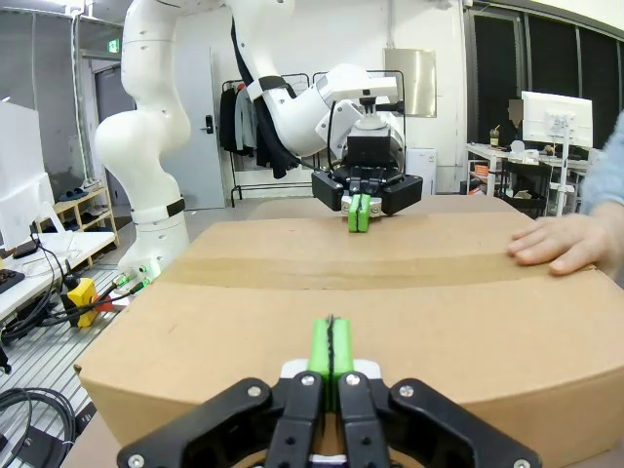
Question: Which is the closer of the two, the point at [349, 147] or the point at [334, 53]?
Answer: point at [349, 147]

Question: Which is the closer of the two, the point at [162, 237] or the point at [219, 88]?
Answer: point at [162, 237]

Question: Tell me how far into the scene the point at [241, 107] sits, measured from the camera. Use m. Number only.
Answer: 3.63

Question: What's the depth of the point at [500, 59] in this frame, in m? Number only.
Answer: 3.38

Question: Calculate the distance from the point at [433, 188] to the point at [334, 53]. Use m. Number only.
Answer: 1.93

